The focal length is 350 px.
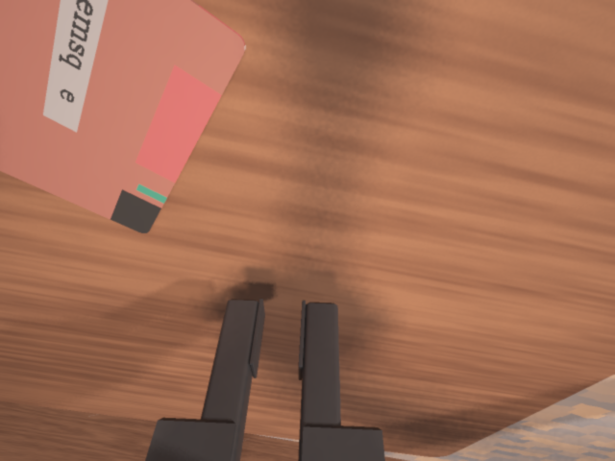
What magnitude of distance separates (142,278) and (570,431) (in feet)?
1.060

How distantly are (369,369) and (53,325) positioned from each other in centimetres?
18.3

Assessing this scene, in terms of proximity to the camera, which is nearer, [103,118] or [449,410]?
[103,118]

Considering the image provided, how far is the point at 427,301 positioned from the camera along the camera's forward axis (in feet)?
0.517

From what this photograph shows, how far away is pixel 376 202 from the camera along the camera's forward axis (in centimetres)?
11.9

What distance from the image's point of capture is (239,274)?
152mm

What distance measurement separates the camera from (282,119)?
0.328 ft

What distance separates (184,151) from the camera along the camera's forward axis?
0.356ft

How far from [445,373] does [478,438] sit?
13.2 centimetres

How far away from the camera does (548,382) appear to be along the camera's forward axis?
0.208m

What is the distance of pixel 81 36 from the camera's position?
87 mm

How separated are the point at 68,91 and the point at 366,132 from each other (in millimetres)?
85

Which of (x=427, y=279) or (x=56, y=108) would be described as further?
(x=427, y=279)

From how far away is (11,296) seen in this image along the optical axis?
0.577ft

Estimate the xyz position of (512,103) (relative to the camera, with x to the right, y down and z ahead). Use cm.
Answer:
(5.5, -3.4, 9.3)

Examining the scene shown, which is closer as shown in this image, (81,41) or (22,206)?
(81,41)

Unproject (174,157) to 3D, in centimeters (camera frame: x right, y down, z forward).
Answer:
(-4.2, -2.3, 11.0)

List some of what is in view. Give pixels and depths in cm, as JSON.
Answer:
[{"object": "card", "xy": [109, 97], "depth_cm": 9.8}]
